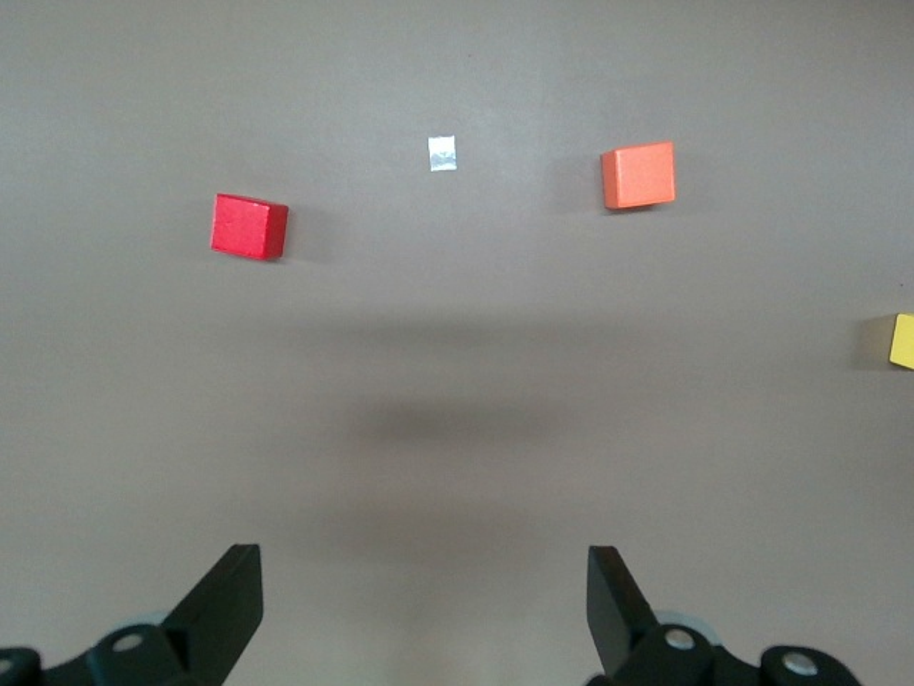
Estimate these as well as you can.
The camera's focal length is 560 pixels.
Panning which way, left or right, would bring the red cube at pixel (250, 226) through the centre of the view before it exits? Left.
If this shot were displayed mirrored, like a selfie preview, is the red cube at pixel (250, 226) on the right or left of the orange cube at pixel (639, 177)? Right.
